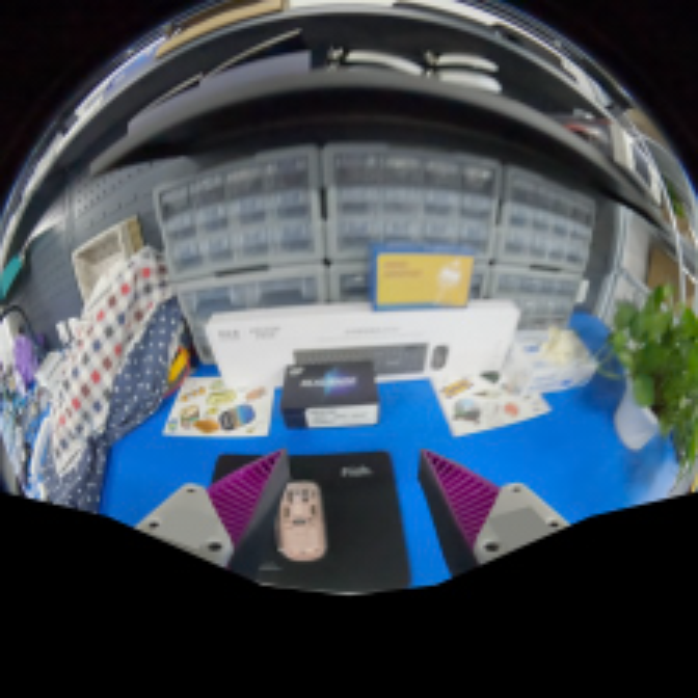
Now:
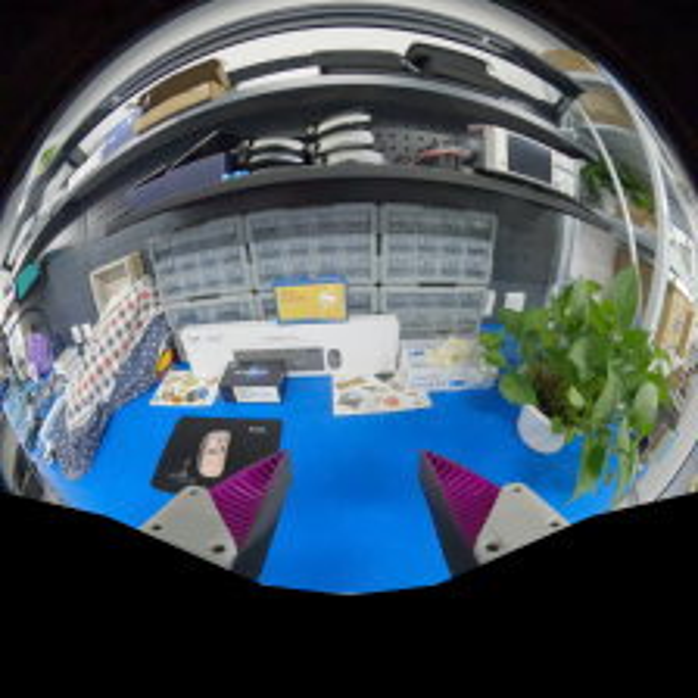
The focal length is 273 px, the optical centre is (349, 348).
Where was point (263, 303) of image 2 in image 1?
[340, 280]
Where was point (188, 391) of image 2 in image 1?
[221, 411]
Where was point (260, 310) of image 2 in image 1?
[334, 289]
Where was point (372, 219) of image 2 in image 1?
[496, 180]
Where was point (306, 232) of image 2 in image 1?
[413, 181]
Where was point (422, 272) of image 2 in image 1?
[534, 252]
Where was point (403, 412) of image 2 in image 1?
[525, 422]
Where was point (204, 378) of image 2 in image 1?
[242, 390]
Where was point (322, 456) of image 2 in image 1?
hidden
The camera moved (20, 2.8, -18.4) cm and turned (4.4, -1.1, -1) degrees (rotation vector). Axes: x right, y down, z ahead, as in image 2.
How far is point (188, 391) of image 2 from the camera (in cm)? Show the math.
Match in image 1: (221, 411)
Lens distortion: too large to triangulate
Depth ≈ 61.7 cm
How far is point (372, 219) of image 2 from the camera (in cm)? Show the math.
Match in image 1: (496, 180)
Lens distortion: too large to triangulate
Depth ≈ 53.0 cm
